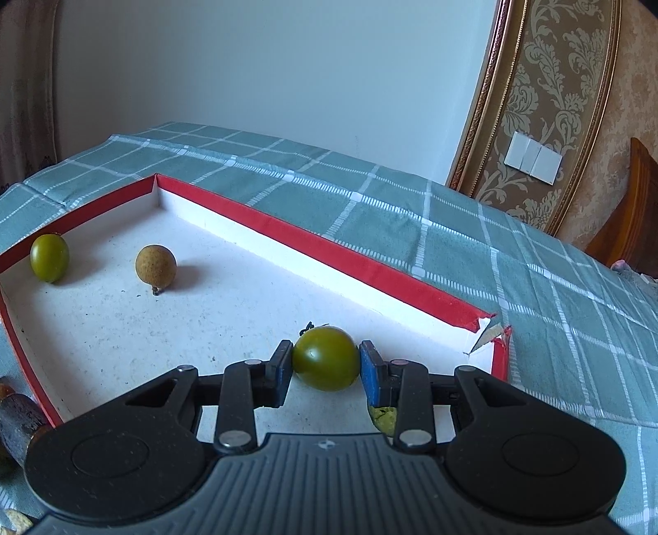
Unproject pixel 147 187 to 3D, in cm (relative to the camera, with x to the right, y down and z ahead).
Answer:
(-17.0, -8.3, 25.0)

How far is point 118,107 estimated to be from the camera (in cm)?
65.0

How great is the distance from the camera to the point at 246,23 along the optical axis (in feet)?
1.756

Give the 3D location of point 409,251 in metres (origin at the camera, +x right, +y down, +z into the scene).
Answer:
(0.083, -0.023, 0.298)

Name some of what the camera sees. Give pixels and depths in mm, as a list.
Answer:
- red box (288, 237): 223 mm
- white wall switch (534, 159): 605 mm
- green tomato (326, 359): 128 mm
- brown longan (155, 264): 176 mm

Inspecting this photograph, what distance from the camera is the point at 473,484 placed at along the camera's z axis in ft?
0.132

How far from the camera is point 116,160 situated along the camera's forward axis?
363 millimetres

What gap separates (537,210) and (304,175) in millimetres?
683

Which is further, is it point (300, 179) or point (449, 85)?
point (449, 85)

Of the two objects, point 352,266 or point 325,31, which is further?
point 325,31

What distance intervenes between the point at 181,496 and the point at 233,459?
0.013 meters

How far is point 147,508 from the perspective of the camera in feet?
0.107

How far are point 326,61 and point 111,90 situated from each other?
0.631 m

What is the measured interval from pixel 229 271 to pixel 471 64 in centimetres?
71.8

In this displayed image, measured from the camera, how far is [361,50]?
0.570 meters

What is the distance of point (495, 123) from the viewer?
22.36 inches

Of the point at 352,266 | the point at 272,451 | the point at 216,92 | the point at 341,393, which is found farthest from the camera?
the point at 216,92

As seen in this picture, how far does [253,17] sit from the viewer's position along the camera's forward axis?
1.726ft
